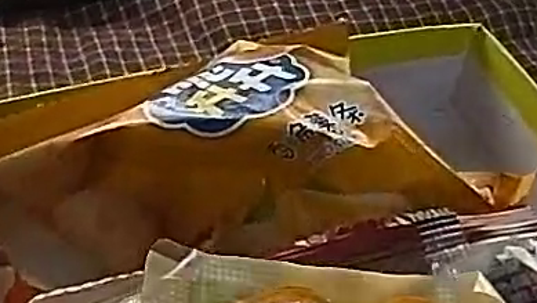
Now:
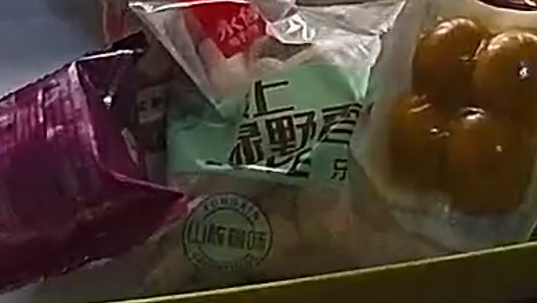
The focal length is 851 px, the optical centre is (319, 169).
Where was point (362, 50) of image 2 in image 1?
out of view
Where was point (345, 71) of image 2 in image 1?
out of view
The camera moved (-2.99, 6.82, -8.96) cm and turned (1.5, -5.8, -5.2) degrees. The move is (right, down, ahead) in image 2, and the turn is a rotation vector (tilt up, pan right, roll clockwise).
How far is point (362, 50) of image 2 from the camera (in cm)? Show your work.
In image 1: out of view, so can't triangulate
Depth by eye ~ 21.6 cm
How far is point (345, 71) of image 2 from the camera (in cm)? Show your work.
In image 1: out of view, so can't triangulate
Depth by eye ~ 20.8 cm
